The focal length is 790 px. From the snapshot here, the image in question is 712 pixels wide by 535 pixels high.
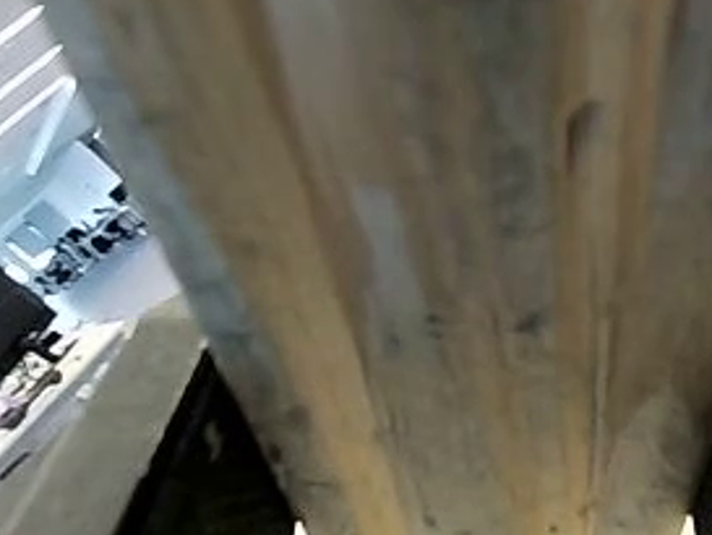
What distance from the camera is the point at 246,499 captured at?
73 millimetres

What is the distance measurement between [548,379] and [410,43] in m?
0.029

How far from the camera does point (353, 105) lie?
0.052 metres

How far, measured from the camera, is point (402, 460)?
7.0cm

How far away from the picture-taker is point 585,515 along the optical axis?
2.93 inches

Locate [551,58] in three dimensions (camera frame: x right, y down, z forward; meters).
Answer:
(0.012, -0.013, 0.048)

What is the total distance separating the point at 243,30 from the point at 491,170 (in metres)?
0.018

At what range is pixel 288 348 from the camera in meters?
0.063

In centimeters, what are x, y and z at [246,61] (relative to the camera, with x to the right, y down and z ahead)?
(-0.7, -1.3, 5.2)

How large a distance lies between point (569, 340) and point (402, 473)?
0.021 metres

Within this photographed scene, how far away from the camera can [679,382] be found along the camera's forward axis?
2.46 inches

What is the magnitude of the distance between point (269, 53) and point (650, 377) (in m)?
0.038

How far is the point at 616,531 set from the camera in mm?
77

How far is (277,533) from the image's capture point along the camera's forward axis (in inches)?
3.13

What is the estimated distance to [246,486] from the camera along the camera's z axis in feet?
0.238

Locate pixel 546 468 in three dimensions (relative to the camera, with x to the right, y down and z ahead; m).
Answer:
(0.017, 0.018, 0.069)

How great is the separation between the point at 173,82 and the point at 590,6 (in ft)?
0.089
